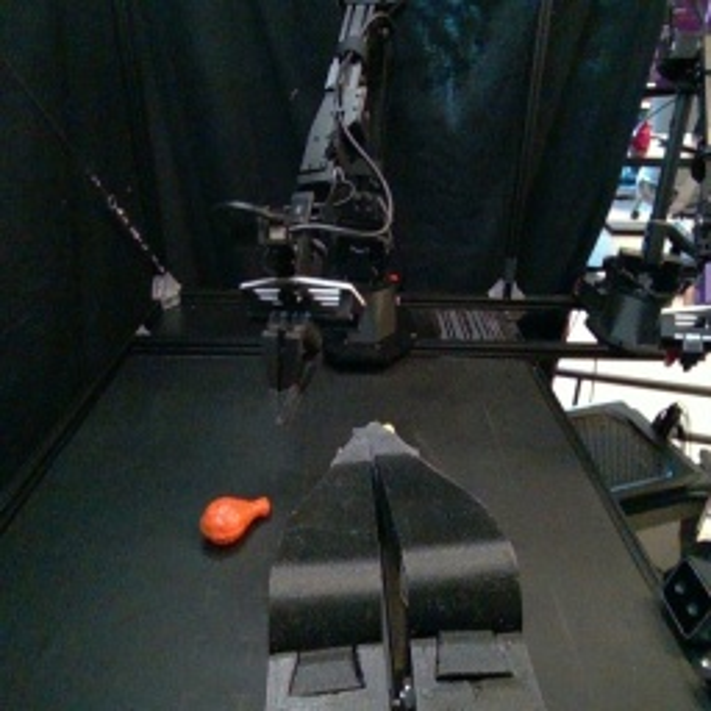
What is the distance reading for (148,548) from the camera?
513mm

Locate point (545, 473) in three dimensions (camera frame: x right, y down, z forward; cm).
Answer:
(25.7, 12.0, 58.5)

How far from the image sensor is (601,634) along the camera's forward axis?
42.2cm

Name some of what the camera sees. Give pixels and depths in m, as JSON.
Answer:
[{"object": "drumstick", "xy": [240, 512], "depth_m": 0.505}]

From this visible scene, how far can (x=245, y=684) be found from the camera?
0.39 meters

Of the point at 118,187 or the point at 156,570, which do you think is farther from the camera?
the point at 118,187

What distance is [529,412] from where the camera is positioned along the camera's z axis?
0.68 meters

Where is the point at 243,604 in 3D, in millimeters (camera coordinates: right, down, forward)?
(-117, 194, 450)

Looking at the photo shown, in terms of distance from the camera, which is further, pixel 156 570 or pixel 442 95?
pixel 442 95

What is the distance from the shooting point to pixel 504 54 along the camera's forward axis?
2.987ft

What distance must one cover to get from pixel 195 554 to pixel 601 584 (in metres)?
0.45

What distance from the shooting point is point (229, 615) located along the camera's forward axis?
0.44 meters

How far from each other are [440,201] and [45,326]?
0.80 metres

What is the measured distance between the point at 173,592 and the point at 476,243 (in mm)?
842

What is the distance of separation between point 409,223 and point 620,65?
50.2cm

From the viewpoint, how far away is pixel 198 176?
100.9 cm

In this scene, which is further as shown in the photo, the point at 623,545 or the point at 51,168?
the point at 51,168

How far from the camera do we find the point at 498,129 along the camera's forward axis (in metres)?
0.96
